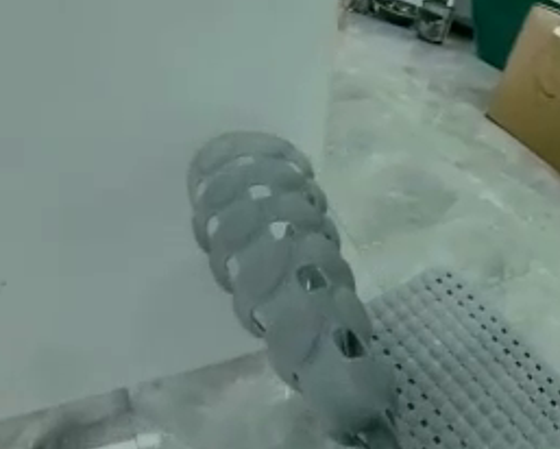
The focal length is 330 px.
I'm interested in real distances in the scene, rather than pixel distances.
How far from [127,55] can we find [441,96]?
1.25 metres

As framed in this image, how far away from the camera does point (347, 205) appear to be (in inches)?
24.76

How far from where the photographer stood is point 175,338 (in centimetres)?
35.2

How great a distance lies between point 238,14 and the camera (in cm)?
20.7

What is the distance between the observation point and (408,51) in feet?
5.58

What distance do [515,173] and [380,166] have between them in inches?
16.57

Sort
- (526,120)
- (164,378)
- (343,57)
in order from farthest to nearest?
(343,57), (526,120), (164,378)

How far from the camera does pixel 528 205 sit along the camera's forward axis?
668 mm

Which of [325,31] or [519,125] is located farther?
[519,125]

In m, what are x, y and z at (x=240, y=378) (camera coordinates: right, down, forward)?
(-0.056, 0.185, 0.383)

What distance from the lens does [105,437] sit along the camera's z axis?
0.34 meters

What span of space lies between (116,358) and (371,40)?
6.599 feet

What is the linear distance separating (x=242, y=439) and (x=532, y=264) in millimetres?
607

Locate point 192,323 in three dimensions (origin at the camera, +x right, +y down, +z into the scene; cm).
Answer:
(-9.6, 10.1, 34.6)

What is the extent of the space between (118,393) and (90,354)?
0.278 feet

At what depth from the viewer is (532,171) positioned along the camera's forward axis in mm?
802

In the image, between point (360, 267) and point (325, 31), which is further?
point (360, 267)

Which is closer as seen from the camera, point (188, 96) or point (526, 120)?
point (188, 96)

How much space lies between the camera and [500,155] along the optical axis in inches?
33.40

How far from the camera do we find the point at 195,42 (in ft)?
0.69

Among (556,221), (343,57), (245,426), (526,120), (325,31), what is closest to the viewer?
(325,31)

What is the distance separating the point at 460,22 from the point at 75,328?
10.350 feet

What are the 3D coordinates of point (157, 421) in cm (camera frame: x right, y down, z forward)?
(-15.8, 22.2, 35.0)
